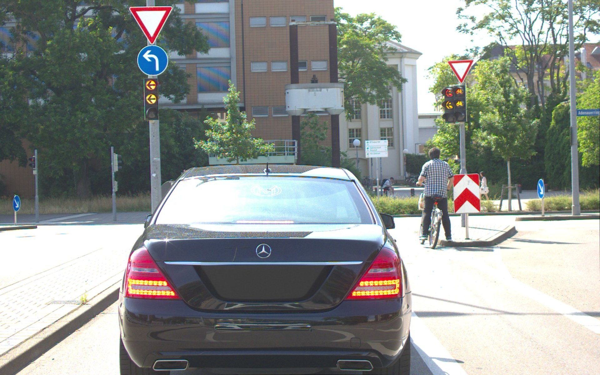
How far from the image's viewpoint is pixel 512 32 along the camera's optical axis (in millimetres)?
78942

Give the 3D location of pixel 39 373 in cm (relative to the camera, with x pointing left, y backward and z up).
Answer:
(189, -784, -138)

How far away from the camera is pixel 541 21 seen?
241ft

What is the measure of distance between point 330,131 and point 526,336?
66.2m

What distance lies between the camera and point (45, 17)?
204 ft

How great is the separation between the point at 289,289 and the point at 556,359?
3.34m

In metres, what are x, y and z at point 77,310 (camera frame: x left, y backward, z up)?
(2.16, -10.52, -1.24)

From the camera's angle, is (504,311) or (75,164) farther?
(75,164)

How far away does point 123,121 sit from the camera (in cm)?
5969

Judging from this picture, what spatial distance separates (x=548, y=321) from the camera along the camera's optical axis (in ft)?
35.0

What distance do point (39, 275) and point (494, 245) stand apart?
8.96m

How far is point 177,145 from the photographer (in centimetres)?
6187

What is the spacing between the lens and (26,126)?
193 feet

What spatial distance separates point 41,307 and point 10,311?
0.32 metres

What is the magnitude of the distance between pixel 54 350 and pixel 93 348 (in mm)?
356

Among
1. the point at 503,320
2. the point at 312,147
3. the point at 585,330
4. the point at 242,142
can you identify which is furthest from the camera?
the point at 312,147

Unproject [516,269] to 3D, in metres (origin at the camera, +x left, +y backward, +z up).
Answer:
(-3.23, -15.88, -1.27)

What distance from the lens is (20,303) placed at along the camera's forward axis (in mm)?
11001

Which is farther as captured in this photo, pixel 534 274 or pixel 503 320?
pixel 534 274

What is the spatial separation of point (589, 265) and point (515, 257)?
5.54ft

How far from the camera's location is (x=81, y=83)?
6285 centimetres

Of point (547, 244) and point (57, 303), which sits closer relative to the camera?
point (57, 303)

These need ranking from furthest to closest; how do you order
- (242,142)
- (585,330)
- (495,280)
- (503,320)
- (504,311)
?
1. (242,142)
2. (495,280)
3. (504,311)
4. (503,320)
5. (585,330)
